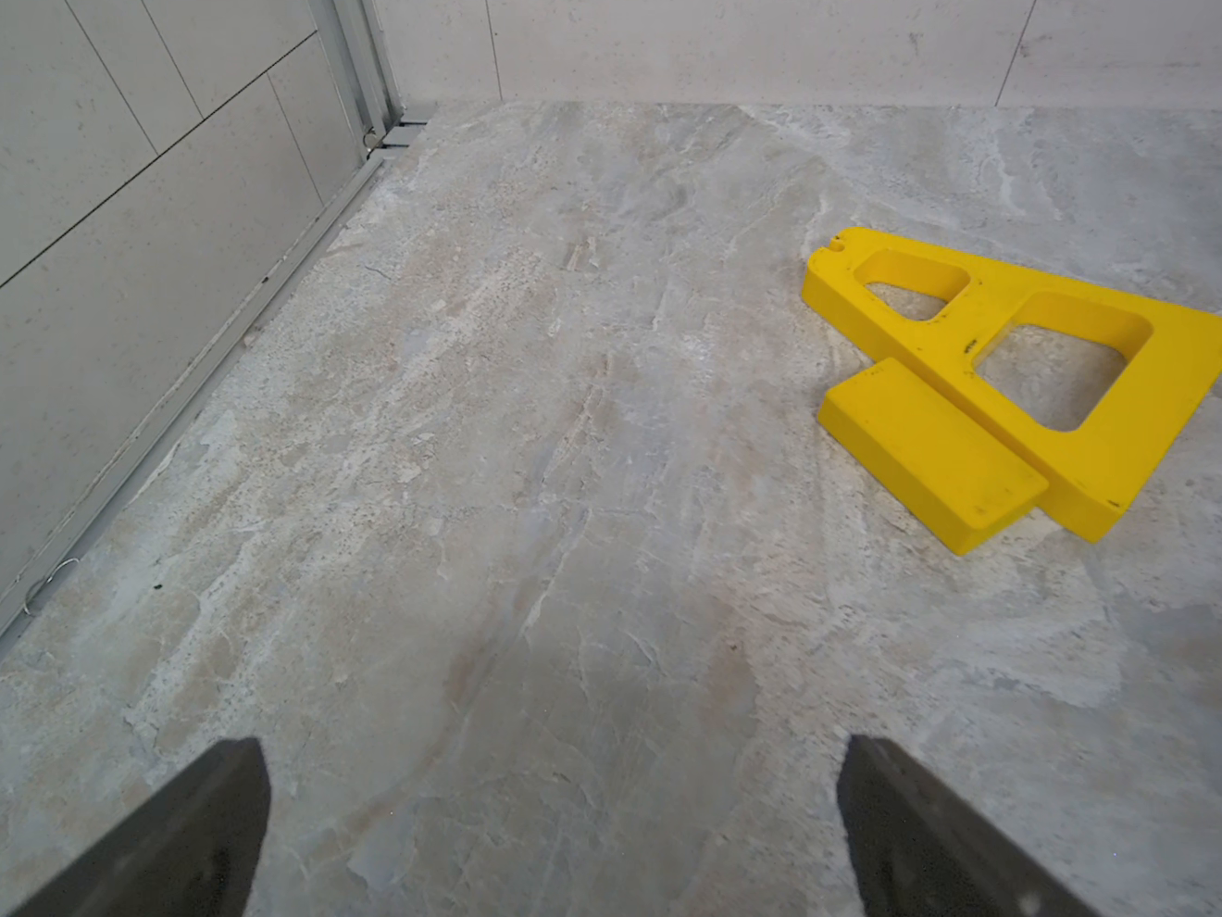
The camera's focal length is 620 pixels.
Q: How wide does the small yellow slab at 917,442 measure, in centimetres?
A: 3.1
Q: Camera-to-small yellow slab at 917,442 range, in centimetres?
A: 19.0
